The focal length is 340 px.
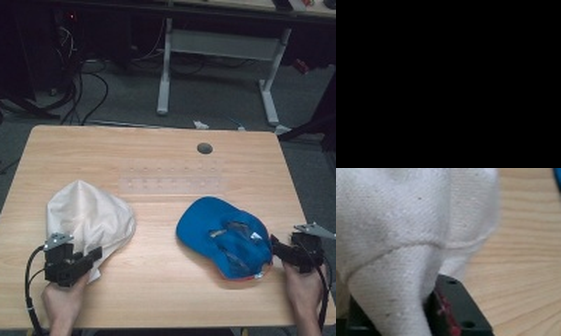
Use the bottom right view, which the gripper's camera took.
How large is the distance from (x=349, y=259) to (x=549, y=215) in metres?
0.19

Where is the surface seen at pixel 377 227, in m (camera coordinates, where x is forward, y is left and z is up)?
(0.086, 0.018, 0.006)

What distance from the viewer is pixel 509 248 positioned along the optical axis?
0.20 m

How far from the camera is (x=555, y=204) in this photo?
0.27 m

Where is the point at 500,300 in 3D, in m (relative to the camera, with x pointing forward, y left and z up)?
(0.175, -0.024, -0.024)

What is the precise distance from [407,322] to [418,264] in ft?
0.05

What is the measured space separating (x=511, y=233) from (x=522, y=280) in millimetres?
32

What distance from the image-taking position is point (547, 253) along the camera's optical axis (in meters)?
0.22

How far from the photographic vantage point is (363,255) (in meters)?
0.09

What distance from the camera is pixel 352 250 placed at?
8.6 centimetres

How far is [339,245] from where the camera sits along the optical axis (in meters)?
0.09

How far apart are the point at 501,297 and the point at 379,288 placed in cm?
10.4

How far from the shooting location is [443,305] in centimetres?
9.1

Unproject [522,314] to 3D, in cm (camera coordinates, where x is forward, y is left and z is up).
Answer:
(17.8, -3.5, -3.1)

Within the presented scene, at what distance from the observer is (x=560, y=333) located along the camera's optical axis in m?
0.19

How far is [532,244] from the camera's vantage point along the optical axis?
21.9cm

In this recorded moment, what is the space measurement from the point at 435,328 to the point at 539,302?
0.11 meters
